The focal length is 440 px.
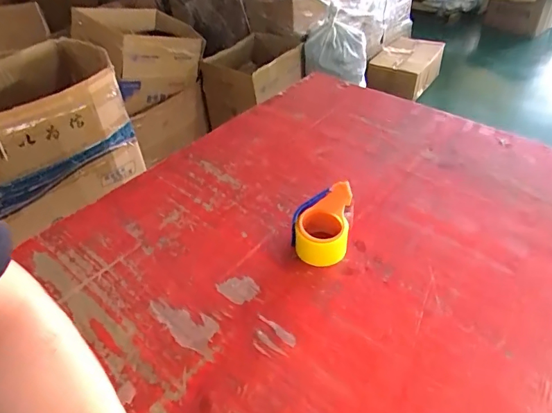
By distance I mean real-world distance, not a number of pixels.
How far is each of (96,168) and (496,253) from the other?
1.20 meters

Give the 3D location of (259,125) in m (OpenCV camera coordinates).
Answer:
(-0.043, -0.217, 1.170)

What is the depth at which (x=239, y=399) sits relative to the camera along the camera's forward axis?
61.3 centimetres

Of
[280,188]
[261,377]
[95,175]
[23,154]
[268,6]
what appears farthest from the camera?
[268,6]

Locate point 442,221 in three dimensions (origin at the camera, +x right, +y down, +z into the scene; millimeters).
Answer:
(329, 30, 869)

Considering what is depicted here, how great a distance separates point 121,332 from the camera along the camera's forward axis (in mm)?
705

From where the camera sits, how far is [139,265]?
803mm

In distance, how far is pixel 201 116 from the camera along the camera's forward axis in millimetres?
2005

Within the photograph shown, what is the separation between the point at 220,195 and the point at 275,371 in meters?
0.42

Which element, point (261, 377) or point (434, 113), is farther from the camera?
point (434, 113)

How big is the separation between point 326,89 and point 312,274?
0.65 meters

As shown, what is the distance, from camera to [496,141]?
3.423 ft

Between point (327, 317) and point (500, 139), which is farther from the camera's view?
point (500, 139)

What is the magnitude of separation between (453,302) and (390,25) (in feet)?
7.73

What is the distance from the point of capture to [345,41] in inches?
77.01

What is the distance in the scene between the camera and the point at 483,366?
629 millimetres

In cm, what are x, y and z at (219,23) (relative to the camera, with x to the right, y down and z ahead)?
(-28.9, -93.9, 224.5)

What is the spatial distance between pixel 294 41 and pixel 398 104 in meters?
1.01

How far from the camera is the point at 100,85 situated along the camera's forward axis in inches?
52.21

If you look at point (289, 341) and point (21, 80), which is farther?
point (21, 80)

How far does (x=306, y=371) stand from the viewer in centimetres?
64.1

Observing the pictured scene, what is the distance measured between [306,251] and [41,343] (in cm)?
47.9

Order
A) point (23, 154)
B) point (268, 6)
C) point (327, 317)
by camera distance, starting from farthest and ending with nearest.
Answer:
point (268, 6) > point (23, 154) > point (327, 317)
